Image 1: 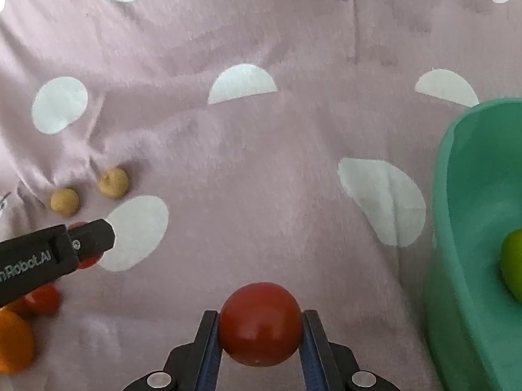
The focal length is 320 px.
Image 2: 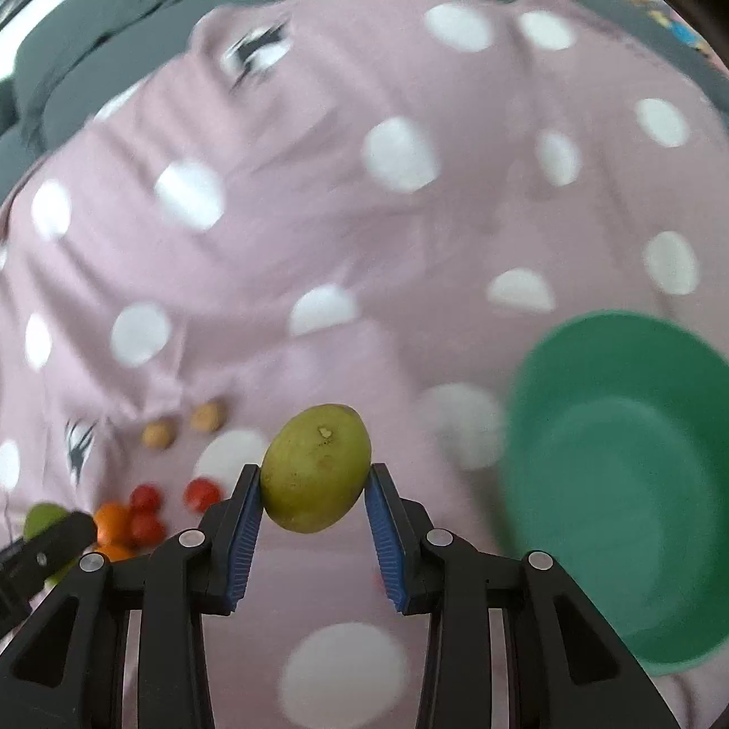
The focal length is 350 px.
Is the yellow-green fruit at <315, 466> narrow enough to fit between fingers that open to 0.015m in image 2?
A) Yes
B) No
B) No
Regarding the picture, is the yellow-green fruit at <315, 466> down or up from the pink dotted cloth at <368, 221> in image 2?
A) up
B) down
B) down
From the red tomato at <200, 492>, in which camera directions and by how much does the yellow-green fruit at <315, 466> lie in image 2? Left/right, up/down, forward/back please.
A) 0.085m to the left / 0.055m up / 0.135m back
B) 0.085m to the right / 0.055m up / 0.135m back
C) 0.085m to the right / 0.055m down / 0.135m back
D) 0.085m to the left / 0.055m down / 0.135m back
B) 0.085m to the right / 0.055m up / 0.135m back
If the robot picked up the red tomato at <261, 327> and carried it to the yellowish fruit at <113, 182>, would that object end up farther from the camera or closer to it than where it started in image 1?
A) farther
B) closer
A) farther
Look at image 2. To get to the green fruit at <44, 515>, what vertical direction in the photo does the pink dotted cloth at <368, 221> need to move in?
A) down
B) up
A) down
